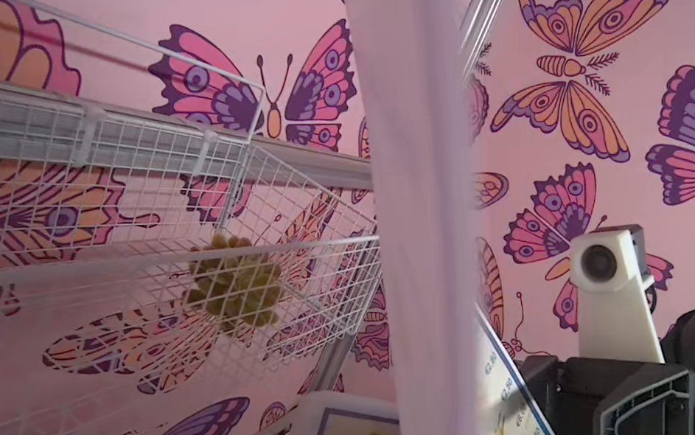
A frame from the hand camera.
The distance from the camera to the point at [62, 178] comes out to 14.4 in.
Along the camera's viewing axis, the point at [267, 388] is 28.2 in out.
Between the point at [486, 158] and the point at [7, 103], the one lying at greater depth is the point at [486, 158].
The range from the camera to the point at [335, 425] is 13.5 in.
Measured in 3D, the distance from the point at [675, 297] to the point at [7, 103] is 28.8 in.
